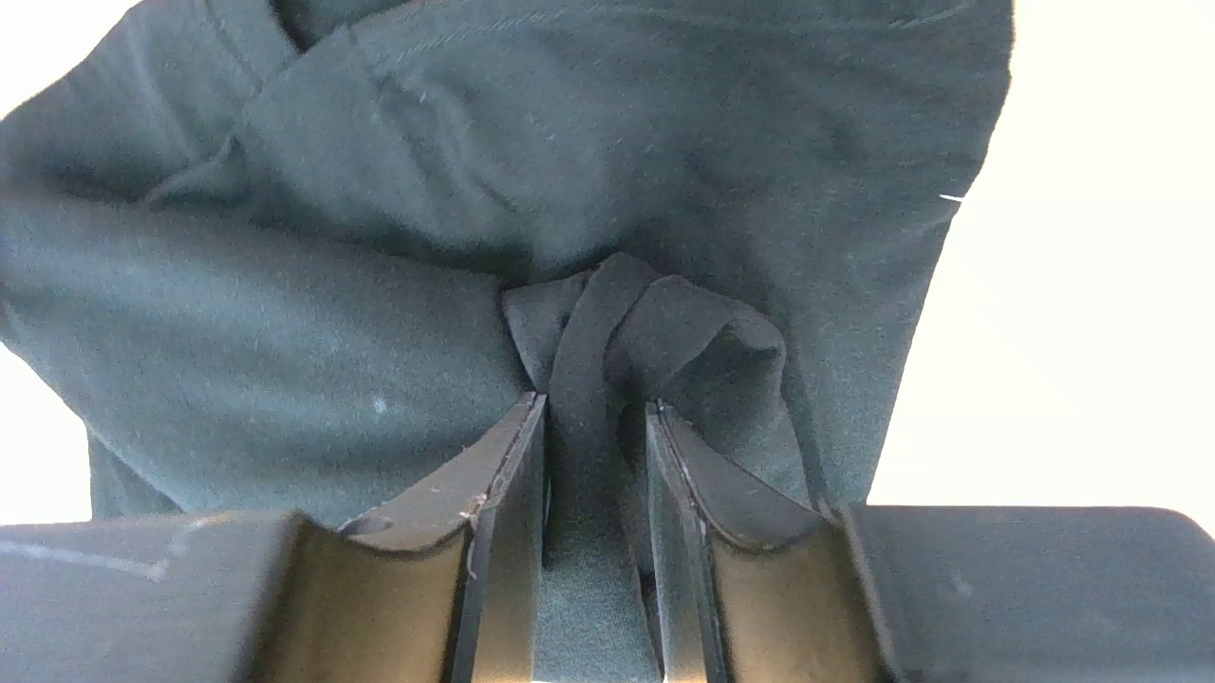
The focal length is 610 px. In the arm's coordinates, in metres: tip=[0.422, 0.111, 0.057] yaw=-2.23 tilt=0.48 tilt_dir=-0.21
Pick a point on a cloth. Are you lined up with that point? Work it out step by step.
Cloth: at (377, 214)
Where the gripper would land: (597, 409)
Gap right in the image ≈ -0.067 m
Gap up in the image ≈ 0.039 m
Image right, in the arm's axes = (cos(yaw), sin(yaw)) = (cos(-2.23), sin(-2.23)) = (-0.612, -0.790)
Image up, in the arm's axes = (-sin(yaw), cos(yaw)) = (0.790, -0.612)
Move = gap right × image right + gap up × image up = -0.067 × (-0.612, -0.790) + 0.039 × (0.790, -0.612) = (0.072, 0.029) m
Goal = tip + move = (0.422, 0.111) + (0.072, 0.029) = (0.494, 0.140) m
Distance to move = √(0.072² + 0.029²) = 0.078 m
Lined up (within 0.02 m)? 0.078 ≥ 0.02, so no
